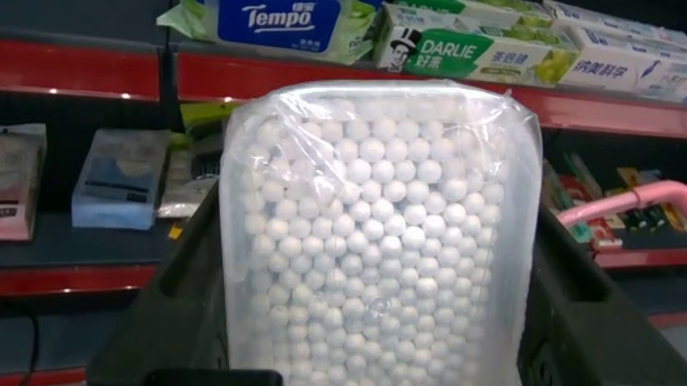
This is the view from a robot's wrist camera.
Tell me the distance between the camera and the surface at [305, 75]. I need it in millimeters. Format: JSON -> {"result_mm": 404}
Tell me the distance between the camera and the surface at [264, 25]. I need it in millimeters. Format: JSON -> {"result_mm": 357}
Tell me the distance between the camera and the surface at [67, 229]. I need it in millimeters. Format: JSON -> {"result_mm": 676}
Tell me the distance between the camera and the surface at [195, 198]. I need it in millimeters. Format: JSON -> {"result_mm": 720}
